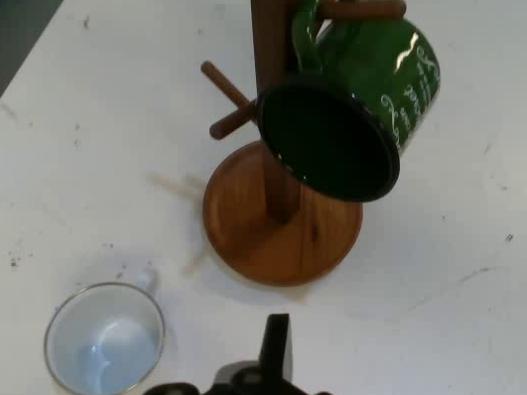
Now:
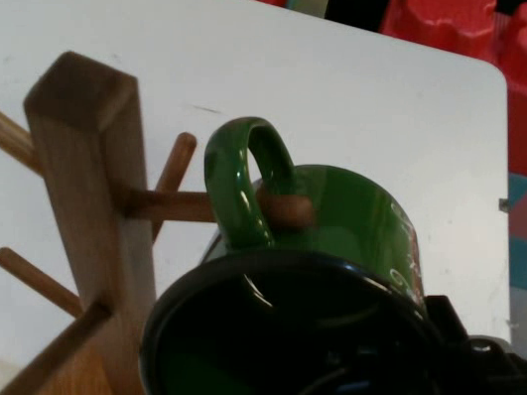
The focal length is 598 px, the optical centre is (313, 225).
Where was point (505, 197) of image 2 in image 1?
out of view
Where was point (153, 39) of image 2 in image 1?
out of view
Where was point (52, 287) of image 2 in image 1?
[232, 86]
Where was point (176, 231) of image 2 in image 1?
hidden
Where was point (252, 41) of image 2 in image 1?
out of view
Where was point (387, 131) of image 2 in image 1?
[505, 13]
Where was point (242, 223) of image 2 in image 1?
moved
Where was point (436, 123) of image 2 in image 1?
out of view
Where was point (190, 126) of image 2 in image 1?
hidden
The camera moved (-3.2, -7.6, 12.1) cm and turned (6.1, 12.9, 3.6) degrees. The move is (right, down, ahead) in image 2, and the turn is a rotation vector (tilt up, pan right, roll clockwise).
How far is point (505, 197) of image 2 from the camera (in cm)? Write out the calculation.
In image 1: out of view, so can't triangulate
Estimated depth ~ 58.9 cm
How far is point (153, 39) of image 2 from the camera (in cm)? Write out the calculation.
In image 1: out of view, so can't triangulate
Estimated depth ~ 61.5 cm
